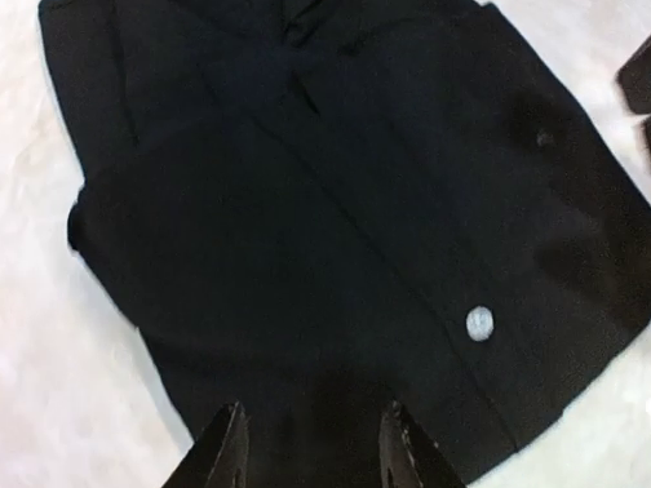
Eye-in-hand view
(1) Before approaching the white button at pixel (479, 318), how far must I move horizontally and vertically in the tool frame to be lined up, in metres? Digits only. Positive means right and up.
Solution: 0.072, -0.035
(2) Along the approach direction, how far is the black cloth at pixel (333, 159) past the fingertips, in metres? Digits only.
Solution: 0.128
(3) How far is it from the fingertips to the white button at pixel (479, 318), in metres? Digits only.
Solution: 0.112
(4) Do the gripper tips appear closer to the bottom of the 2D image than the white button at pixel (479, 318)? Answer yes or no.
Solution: yes
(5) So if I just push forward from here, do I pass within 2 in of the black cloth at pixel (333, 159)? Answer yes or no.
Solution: yes
